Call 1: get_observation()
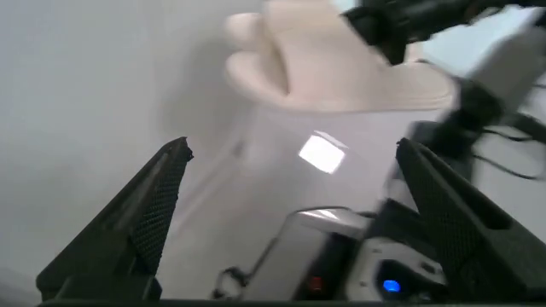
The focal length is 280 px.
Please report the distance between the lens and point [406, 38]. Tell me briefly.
29.8 centimeters or so.
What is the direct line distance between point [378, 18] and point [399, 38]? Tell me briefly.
Around 3.2 centimeters.
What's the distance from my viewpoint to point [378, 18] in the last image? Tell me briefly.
Estimated at 30.3 centimeters.
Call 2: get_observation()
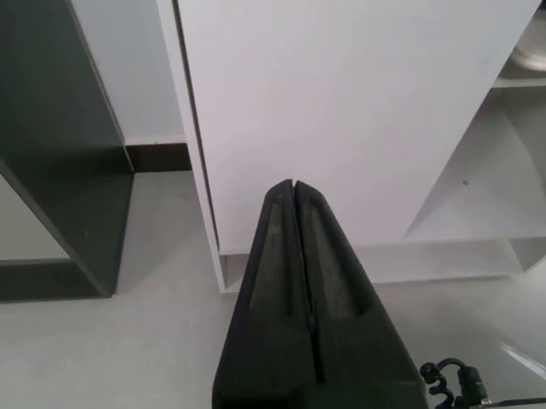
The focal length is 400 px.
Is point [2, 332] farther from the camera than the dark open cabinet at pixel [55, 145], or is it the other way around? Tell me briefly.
Point [2, 332] is further away.
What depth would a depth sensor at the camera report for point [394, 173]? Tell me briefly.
Point [394, 173] sits about 40.1 centimeters away.
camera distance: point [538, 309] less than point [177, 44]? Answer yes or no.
No
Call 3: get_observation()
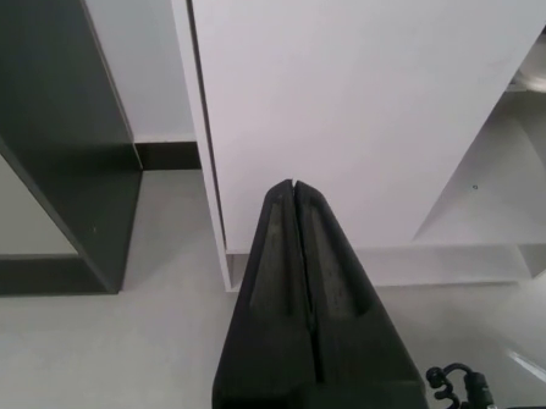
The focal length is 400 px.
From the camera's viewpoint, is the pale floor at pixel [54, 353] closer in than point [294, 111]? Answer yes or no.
No
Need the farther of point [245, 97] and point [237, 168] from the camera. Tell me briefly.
It's point [237, 168].
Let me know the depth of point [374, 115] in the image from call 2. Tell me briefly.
About 33.3 centimeters from the camera.
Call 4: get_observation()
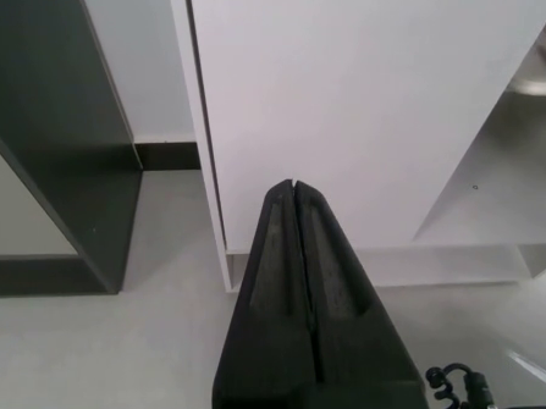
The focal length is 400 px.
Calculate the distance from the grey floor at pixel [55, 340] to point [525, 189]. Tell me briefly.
Close to 68.9 centimeters.
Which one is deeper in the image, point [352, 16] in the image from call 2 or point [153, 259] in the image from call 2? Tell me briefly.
Probably point [153, 259] in the image from call 2.
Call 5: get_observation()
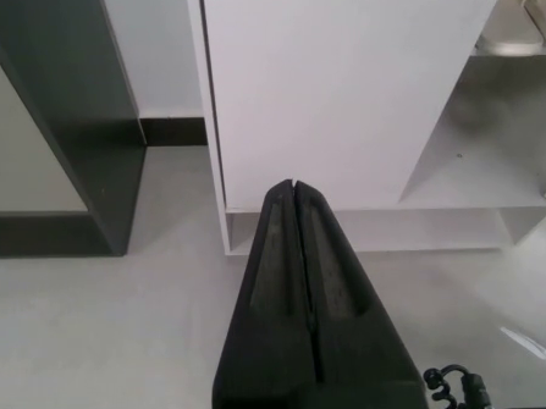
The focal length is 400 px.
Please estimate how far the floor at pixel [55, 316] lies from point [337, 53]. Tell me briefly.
Around 52.6 centimeters.
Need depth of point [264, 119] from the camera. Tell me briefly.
It's 41.3 centimeters away.
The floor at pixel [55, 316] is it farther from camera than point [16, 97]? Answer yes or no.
Yes
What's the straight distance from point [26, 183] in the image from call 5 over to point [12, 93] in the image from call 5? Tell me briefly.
approx 14.2 centimeters
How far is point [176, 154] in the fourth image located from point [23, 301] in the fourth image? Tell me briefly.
The distance is about 33.0 centimeters.
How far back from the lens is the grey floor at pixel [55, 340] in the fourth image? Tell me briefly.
About 55.0 centimeters from the camera.
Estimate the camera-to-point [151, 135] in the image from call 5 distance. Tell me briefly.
It's 74.6 centimeters away.
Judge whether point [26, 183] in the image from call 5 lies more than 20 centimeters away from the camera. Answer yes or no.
Yes
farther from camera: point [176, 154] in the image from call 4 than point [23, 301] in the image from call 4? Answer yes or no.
Yes
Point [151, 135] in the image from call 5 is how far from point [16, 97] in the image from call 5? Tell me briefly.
Just about 37.3 centimeters.
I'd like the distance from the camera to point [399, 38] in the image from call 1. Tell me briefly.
Close to 30.0 centimeters.
